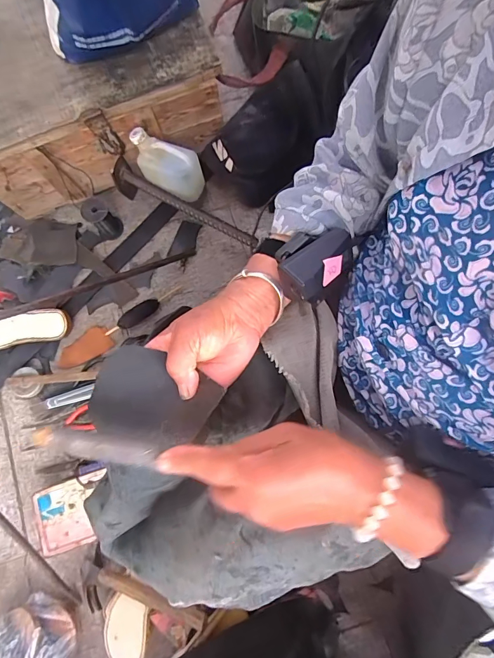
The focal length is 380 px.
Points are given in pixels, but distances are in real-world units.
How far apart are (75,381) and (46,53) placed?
0.584 metres

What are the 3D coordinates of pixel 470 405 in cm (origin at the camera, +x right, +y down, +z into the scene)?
(16.3, 5.6, 27.5)

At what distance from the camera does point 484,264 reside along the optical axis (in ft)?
0.745

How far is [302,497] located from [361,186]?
25.3 centimetres

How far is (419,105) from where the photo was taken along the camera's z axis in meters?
0.246

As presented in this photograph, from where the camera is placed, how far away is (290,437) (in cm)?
26.6

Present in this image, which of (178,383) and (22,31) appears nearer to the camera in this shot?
(178,383)

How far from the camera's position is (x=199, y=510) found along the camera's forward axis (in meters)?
0.356

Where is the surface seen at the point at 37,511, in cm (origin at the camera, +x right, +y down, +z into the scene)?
(-38.0, 33.2, 68.7)

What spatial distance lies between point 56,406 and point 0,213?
0.449 m

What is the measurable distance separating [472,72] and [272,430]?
247 millimetres

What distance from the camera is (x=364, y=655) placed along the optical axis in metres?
0.659

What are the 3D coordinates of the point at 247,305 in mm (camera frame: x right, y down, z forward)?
(0, -21, 330)

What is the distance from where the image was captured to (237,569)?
0.328 m

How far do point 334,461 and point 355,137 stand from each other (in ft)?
0.806

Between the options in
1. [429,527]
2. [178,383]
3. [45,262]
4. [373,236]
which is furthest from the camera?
[45,262]

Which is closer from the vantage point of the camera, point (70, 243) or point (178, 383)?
point (178, 383)

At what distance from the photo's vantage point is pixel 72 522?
26.94 inches

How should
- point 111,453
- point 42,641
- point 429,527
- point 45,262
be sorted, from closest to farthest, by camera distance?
1. point 429,527
2. point 111,453
3. point 42,641
4. point 45,262

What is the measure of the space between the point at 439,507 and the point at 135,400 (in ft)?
0.780

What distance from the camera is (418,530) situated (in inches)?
9.59

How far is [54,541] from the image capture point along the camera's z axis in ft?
2.220

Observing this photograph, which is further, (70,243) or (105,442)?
(70,243)
